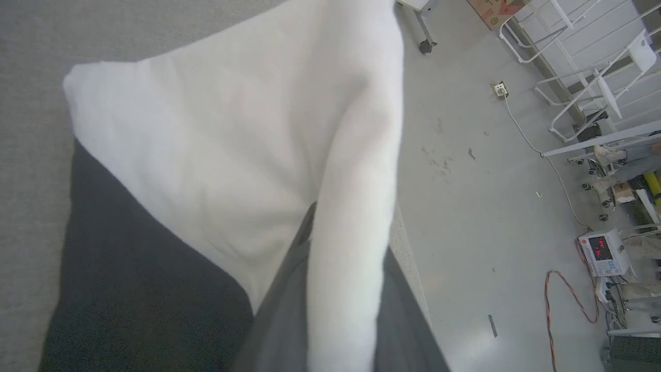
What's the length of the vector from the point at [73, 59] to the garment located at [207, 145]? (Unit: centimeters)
9.9 cm
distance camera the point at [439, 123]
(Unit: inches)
46.3 in
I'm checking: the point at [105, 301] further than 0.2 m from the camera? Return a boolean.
false
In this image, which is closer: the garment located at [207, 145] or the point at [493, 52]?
the garment located at [207, 145]
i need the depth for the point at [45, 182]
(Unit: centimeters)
11.7 cm
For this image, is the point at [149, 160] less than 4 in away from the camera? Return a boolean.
false
